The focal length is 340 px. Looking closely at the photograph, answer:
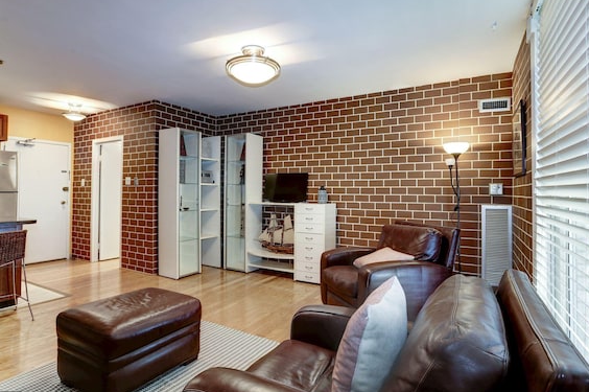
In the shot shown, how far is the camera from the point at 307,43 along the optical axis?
2.88 m

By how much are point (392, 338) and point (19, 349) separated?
108 inches

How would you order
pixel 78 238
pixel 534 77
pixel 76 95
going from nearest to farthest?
pixel 534 77, pixel 76 95, pixel 78 238

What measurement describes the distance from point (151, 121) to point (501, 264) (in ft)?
14.8

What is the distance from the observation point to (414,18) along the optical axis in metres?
2.49

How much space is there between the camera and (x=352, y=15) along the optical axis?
8.00ft

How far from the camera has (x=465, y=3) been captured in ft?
7.59

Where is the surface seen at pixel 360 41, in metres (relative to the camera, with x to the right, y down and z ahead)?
(0.55, -1.30, 2.84)

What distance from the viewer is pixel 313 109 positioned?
4.72 meters

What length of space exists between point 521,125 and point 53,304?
4563 mm

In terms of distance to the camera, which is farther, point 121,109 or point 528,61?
point 121,109

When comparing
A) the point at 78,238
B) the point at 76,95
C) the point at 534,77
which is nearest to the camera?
the point at 534,77

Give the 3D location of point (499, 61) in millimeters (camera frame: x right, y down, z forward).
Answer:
(1959, -1291, 3284)

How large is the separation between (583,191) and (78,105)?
562cm

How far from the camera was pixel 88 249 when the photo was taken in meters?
5.47

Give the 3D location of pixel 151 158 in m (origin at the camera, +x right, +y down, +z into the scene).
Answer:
(-1.98, -0.52, 4.62)

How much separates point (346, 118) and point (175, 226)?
2666 mm

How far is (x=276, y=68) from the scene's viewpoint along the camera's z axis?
293 centimetres

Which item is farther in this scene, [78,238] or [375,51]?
[78,238]

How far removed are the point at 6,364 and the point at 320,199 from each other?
3400 mm

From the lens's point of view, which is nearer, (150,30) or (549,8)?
(549,8)

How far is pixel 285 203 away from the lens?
4.64m

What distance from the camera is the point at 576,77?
144 cm
